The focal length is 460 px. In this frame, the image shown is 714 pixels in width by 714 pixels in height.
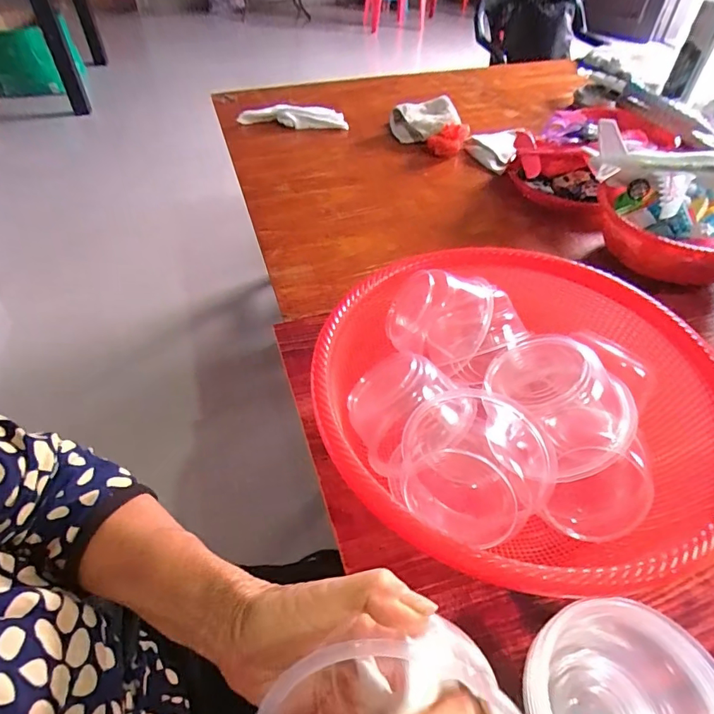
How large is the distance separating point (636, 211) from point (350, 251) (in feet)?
1.37

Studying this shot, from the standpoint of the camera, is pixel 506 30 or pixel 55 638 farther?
pixel 506 30

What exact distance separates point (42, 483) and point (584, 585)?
342mm

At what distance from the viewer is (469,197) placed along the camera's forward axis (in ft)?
2.79

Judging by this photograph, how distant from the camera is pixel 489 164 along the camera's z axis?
3.073ft

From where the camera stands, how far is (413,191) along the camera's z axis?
87.6 cm

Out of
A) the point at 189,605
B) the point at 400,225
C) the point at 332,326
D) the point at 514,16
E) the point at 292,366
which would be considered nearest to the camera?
the point at 189,605

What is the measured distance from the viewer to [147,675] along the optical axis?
1.178 feet

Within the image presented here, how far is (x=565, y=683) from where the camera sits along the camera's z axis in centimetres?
32.0

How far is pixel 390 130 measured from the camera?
1.06 metres

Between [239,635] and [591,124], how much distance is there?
87.7cm

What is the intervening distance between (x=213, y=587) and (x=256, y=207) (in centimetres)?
69.4

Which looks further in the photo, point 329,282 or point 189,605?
point 329,282

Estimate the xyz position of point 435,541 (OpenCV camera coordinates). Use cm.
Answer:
(5.1, 11.9, 30.1)

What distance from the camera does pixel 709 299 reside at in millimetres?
622

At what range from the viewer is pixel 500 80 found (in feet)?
4.35

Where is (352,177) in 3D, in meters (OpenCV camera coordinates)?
(-0.008, -0.339, 0.879)

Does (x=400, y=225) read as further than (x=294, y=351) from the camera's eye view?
Yes

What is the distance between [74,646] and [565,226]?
812mm

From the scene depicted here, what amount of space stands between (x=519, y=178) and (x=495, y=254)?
0.41 metres

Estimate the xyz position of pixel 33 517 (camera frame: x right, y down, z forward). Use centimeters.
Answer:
(-20.1, 10.0, 28.9)

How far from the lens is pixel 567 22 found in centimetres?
173.2

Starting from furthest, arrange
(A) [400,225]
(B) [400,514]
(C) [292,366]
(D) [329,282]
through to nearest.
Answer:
1. (A) [400,225]
2. (D) [329,282]
3. (C) [292,366]
4. (B) [400,514]
